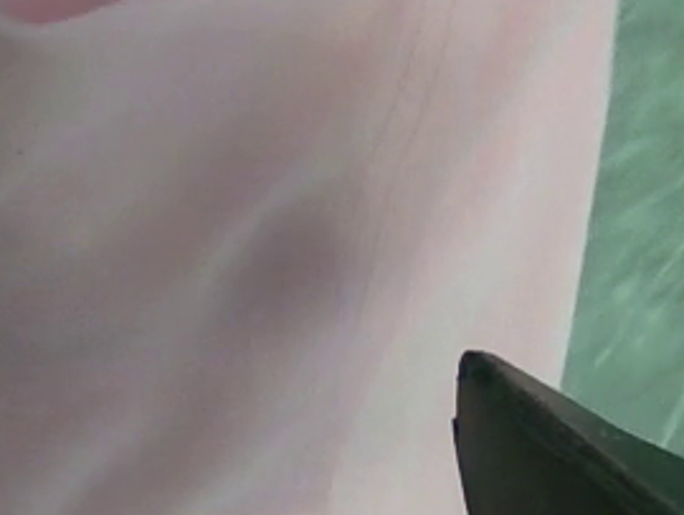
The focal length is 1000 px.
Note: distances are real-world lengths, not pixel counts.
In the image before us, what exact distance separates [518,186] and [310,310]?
0.058 meters

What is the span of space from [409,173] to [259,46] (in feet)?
0.135

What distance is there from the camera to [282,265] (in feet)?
0.577

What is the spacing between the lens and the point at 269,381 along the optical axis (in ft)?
0.594

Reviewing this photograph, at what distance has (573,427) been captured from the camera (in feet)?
0.374

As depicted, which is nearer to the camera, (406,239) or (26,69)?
(26,69)

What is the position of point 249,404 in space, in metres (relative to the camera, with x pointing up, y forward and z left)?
(-0.027, 0.180, 0.017)

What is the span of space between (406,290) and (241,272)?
1.58 inches

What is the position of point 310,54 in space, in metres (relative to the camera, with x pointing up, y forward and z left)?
(0.034, 0.169, 0.006)

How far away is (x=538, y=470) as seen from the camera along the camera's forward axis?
0.115 meters

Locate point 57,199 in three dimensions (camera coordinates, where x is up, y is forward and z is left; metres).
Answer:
(0.009, 0.145, 0.043)

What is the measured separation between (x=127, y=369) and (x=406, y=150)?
0.065 meters

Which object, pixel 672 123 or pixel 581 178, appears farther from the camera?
pixel 672 123

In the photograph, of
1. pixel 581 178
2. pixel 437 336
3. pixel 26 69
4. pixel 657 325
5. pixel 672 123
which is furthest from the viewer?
pixel 657 325

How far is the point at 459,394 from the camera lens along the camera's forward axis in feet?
0.493

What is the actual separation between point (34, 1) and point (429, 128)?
79 millimetres

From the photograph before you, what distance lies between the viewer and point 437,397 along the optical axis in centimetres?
22.1

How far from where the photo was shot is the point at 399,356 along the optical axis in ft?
0.673

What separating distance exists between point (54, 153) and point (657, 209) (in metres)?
0.191

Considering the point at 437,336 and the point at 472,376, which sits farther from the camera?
the point at 437,336

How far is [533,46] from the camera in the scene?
20.1cm

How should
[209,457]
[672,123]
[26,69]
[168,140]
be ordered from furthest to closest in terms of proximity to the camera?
[672,123]
[209,457]
[168,140]
[26,69]

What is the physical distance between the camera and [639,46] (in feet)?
0.831
